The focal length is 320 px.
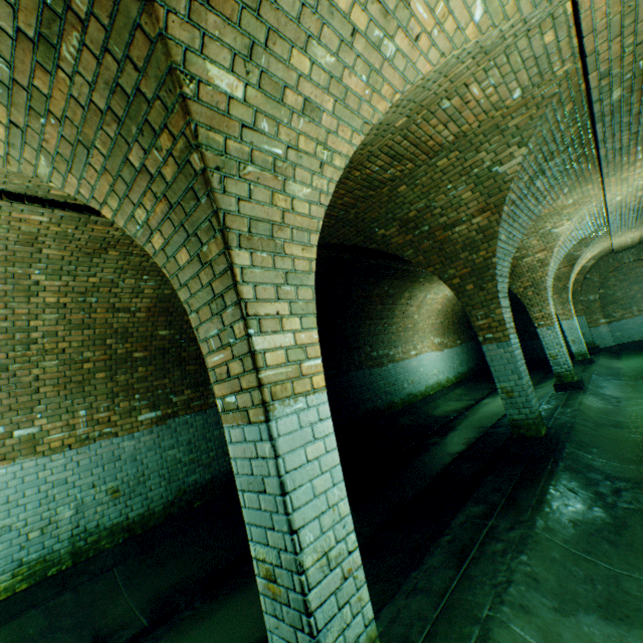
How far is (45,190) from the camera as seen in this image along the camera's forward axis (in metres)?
3.13

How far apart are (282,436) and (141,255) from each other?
429cm

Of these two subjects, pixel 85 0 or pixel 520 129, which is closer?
pixel 85 0

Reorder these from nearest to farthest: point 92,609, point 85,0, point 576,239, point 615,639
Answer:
point 85,0 → point 615,639 → point 92,609 → point 576,239

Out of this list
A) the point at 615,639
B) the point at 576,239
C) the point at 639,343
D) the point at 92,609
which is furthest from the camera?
the point at 639,343

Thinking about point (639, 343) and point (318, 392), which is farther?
point (639, 343)

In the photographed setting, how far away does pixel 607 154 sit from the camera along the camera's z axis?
200 inches

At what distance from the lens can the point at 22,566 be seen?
4.24 metres

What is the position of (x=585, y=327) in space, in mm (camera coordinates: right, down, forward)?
(13067, 274, 15930)

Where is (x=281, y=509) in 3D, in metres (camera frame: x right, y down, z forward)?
(-0.20, 0.96, 1.63)

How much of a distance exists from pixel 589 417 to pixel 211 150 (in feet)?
26.9

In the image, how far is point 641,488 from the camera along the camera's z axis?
4004 mm

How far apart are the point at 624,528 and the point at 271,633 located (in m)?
3.78

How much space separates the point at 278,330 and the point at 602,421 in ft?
24.9

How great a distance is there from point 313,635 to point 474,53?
13.7 ft

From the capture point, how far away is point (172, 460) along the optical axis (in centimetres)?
583

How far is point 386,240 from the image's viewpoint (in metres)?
5.71

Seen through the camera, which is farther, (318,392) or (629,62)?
(629,62)

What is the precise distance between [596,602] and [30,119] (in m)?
5.17

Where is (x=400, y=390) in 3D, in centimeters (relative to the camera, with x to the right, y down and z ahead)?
(287, 251, 1170)

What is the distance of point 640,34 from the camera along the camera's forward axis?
9.62 ft

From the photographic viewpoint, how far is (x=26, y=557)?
4.29 metres

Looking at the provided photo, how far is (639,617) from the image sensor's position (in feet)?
7.80
